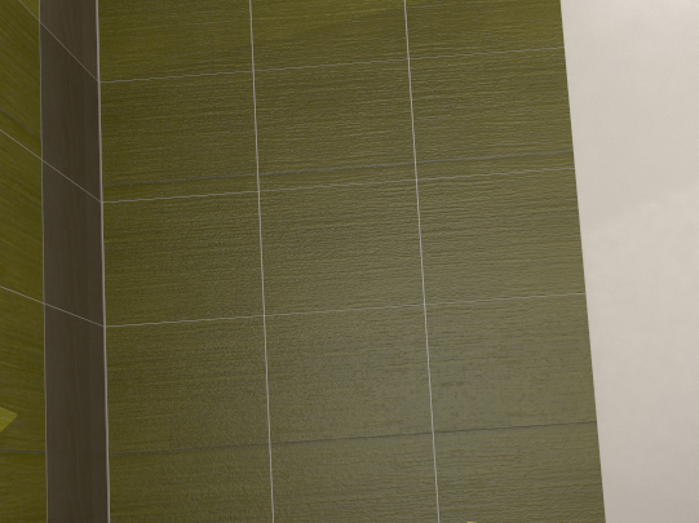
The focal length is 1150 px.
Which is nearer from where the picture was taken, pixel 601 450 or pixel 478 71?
pixel 601 450

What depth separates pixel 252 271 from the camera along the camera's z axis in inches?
148

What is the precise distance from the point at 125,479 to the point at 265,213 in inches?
37.9

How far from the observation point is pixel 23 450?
3035 millimetres

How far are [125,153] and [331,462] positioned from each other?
4.06ft

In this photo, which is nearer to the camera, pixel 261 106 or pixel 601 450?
pixel 601 450

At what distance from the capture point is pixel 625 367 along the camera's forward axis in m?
3.58

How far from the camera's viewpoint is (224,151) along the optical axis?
3.85m

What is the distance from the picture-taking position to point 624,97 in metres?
3.74

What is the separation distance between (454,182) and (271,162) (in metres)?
0.61

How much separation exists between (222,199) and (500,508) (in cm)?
135

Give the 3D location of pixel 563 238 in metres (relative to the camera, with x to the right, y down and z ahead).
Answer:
(0.69, -0.08, 3.68)

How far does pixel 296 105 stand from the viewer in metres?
3.85

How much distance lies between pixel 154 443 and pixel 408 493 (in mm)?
831

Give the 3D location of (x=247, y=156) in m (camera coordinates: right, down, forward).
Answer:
(-0.34, -0.35, 3.84)

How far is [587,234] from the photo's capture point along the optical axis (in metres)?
3.68

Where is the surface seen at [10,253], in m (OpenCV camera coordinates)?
(-0.88, -0.02, 3.06)

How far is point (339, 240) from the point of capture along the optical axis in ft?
12.3

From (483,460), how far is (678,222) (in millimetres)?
993

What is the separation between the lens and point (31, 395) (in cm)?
312
